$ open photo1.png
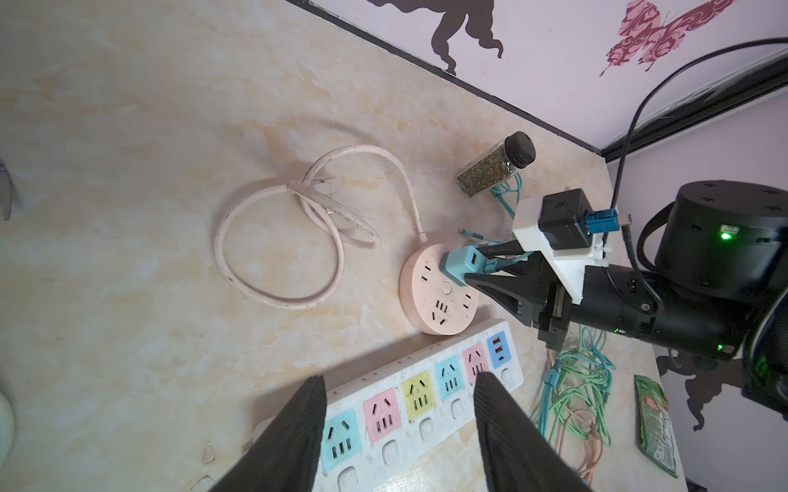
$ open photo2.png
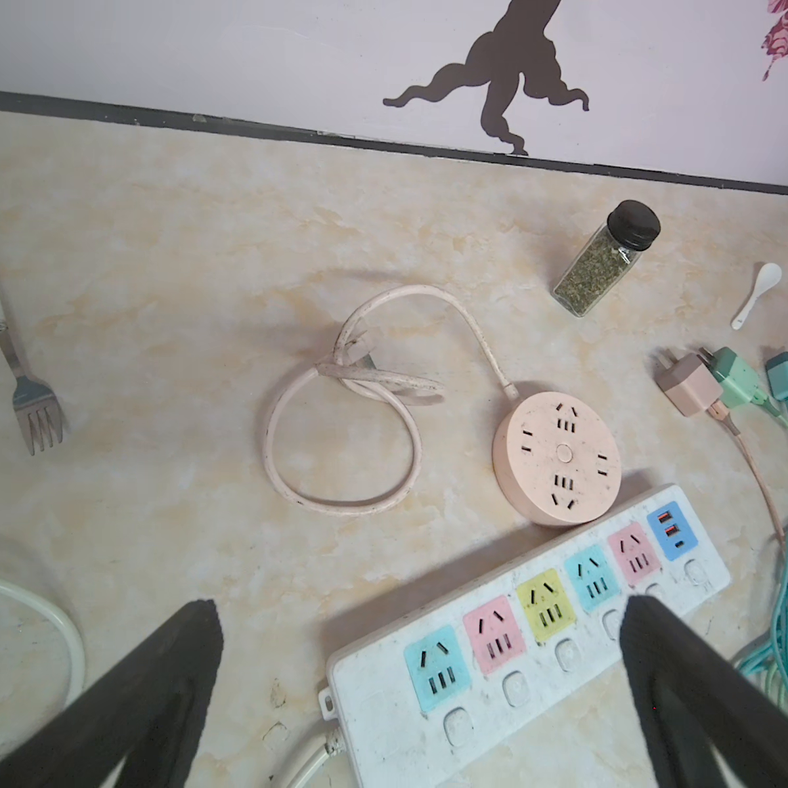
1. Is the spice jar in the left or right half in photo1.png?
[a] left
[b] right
[b] right
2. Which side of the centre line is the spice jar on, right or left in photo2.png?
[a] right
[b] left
[a] right
